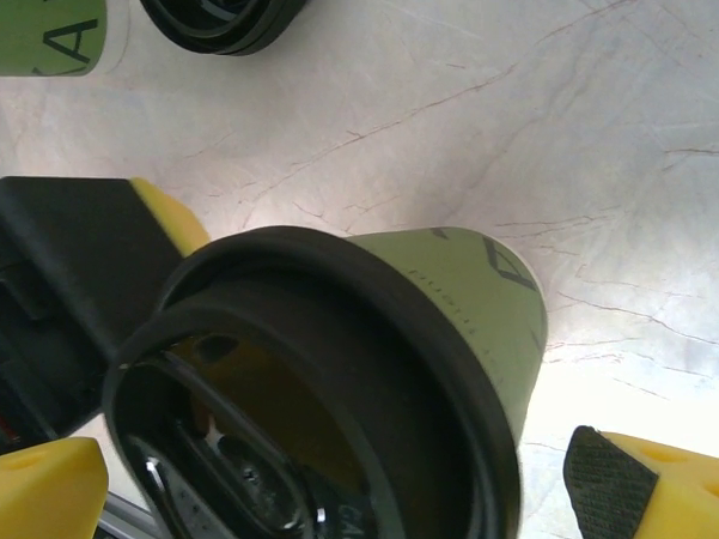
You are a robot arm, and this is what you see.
Q1. how far do my fingers have to go to hit the takeout coffee located at (432, 353), each way
In m, please.
A1. Right 0.014 meters, then up 0.032 meters, then back 0.009 meters

